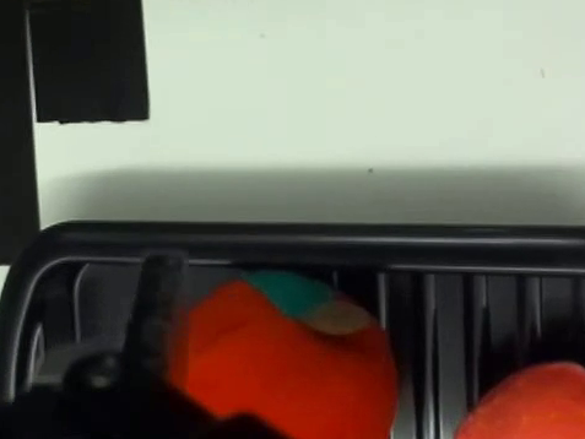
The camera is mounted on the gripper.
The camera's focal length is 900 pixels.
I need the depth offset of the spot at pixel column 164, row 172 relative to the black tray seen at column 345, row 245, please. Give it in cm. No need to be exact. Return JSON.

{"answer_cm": 5}

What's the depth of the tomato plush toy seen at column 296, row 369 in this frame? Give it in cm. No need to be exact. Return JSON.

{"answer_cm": 27}

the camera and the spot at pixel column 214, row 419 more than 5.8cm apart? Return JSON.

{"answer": true}

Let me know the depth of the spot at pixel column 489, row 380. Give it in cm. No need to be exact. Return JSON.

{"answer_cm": 30}

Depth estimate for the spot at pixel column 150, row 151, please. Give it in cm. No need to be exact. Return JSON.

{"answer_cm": 34}

